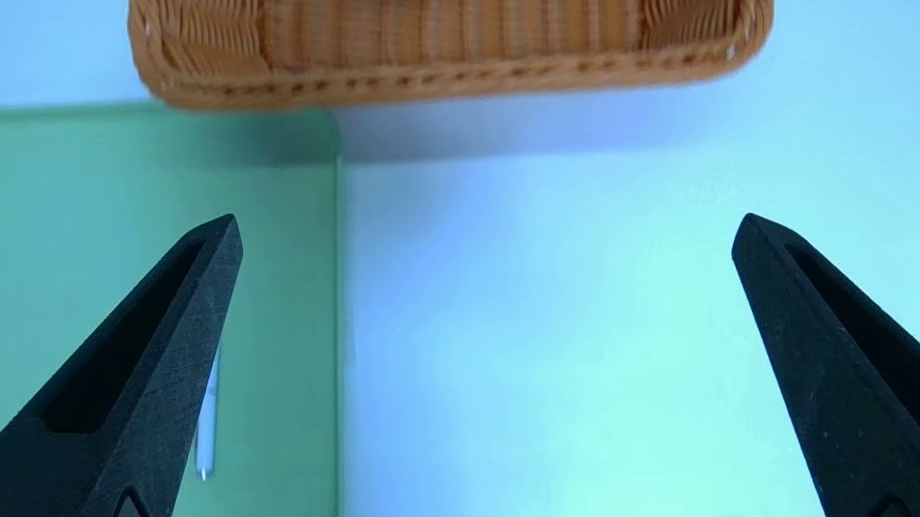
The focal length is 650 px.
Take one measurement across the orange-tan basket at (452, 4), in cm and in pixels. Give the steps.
Physical span ≈ 29.6 cm
Opposite edges: (130, 4), (771, 4)
Apparent span = 771 − 130 = 641 px
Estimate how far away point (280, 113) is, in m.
0.39
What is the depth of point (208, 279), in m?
0.10
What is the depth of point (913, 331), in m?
0.35
